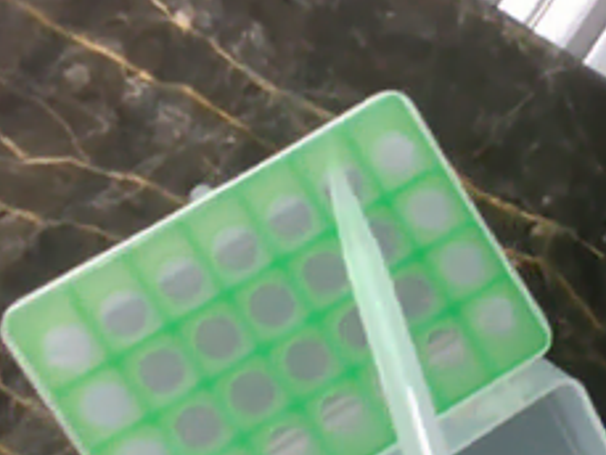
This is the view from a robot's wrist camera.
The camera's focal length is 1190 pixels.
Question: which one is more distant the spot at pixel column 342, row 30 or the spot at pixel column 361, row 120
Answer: The spot at pixel column 342, row 30

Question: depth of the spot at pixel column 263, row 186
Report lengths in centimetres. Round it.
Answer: Approximately 33cm

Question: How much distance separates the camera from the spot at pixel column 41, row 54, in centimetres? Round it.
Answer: Approximately 47cm

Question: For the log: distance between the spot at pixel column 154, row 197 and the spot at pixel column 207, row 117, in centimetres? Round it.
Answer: Approximately 4cm

